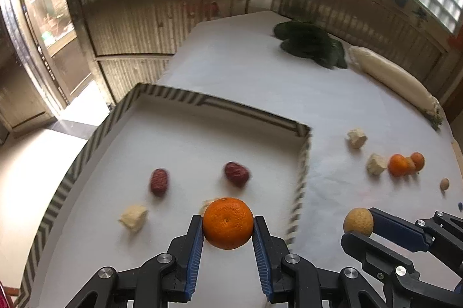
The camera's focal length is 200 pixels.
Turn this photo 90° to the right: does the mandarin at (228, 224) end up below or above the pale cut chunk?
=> Below
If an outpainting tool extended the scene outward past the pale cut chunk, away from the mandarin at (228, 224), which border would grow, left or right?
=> Left
